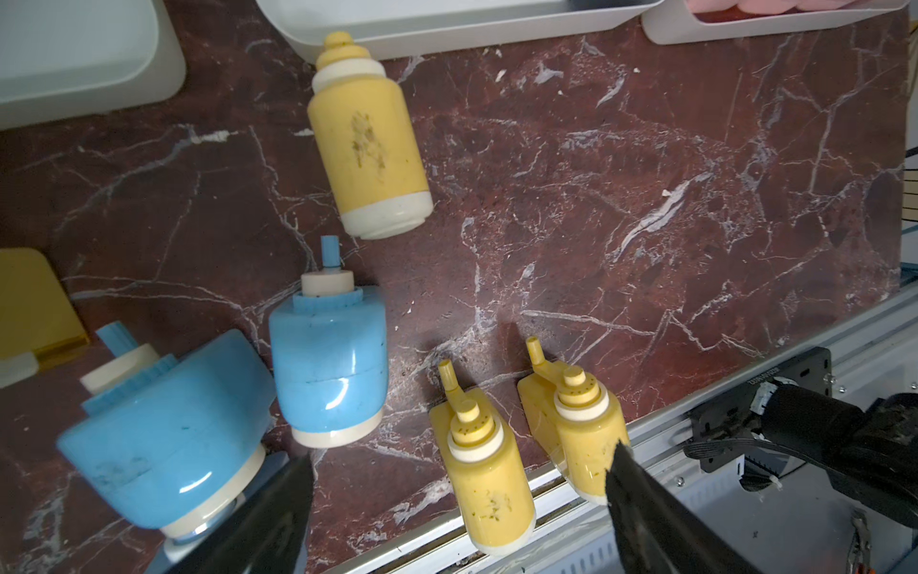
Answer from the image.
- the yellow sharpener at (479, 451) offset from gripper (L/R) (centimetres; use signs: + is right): +1.2
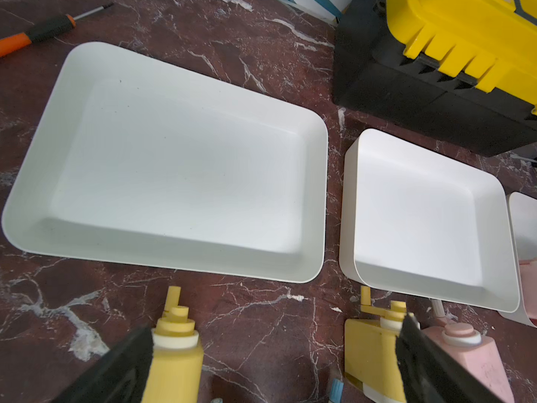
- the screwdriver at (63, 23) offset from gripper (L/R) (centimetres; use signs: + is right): -22.1
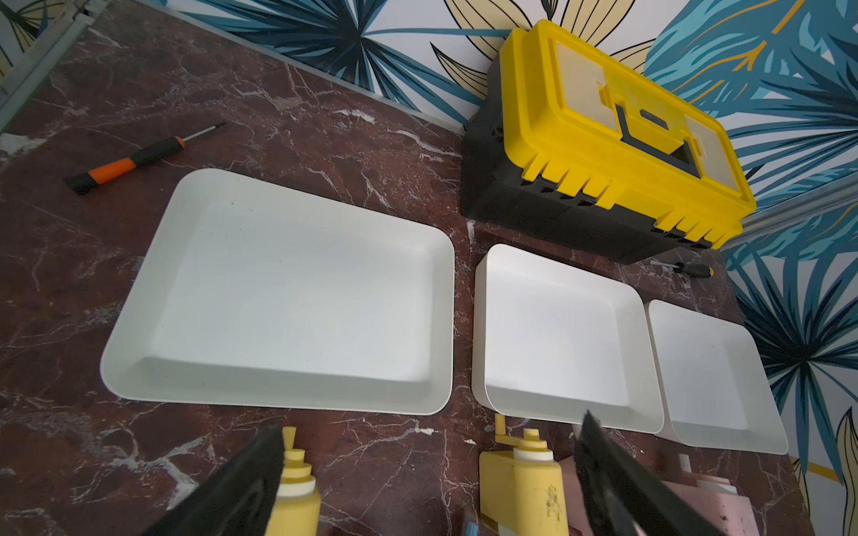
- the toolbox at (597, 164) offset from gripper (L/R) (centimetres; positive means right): +17.1
